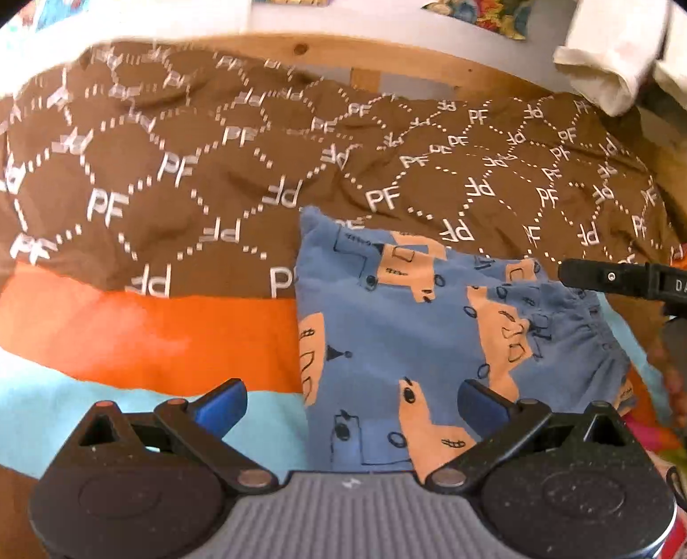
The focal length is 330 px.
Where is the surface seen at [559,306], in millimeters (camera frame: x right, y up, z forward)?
(172, -19, 222)

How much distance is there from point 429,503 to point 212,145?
304 mm

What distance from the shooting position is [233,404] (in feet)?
0.370

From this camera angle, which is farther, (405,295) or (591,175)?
(591,175)

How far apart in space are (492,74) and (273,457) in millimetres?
646

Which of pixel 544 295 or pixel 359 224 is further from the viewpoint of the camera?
pixel 359 224

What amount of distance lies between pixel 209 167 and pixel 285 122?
5.78 inches

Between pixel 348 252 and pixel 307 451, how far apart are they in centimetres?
13.7

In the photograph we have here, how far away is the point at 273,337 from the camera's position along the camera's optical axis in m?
0.198

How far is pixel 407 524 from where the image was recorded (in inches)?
1.72

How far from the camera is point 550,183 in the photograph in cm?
34.4

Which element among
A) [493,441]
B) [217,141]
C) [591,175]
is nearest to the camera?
[493,441]

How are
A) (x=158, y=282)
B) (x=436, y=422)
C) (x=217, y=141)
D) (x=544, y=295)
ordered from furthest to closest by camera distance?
(x=217, y=141) > (x=544, y=295) > (x=158, y=282) > (x=436, y=422)

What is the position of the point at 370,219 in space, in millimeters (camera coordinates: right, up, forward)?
(24, 54, 294)

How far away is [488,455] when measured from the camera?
0.202 feet

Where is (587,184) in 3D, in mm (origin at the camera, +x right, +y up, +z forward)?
(318, 131, 335)

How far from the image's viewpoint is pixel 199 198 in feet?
0.828

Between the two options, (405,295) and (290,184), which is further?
(290,184)

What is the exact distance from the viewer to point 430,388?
0.570 ft

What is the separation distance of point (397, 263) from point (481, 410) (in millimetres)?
143

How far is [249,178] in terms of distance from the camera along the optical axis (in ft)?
0.899

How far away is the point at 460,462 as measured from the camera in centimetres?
6.1

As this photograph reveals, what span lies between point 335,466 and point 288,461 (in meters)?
0.024
